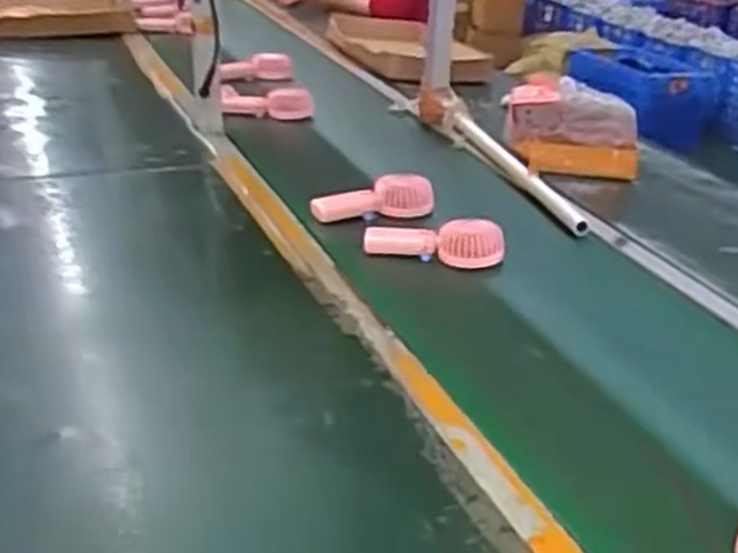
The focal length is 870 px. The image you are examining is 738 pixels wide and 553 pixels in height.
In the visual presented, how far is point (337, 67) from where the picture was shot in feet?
7.093

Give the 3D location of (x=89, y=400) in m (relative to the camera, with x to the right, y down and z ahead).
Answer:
(-0.249, 0.114, 0.819)

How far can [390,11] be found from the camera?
2.533 meters

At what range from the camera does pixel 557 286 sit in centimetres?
110.8

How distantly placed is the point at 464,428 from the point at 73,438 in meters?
0.337

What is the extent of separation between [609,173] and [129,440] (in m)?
1.001

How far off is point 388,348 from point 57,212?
517 mm

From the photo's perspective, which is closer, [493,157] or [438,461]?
[438,461]

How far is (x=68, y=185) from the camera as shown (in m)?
1.281

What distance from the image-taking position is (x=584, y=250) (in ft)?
3.922

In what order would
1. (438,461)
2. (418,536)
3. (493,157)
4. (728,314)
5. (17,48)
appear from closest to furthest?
(418,536), (438,461), (728,314), (493,157), (17,48)

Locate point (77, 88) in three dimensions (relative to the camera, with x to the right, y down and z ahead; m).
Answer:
(-0.535, -0.346, 1.749)

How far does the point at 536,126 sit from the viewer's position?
4.910ft

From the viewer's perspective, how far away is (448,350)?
1013 mm

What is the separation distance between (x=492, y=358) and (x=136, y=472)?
0.433 meters

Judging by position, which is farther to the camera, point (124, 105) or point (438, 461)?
point (124, 105)

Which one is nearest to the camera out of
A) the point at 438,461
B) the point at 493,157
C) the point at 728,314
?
the point at 438,461

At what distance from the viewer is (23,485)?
708 millimetres

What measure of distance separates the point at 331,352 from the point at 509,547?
32.7 cm

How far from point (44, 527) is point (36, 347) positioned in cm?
28.3

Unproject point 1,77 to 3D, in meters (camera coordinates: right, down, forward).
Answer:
(-0.668, -0.362, 1.752)

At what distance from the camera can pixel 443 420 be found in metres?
0.807
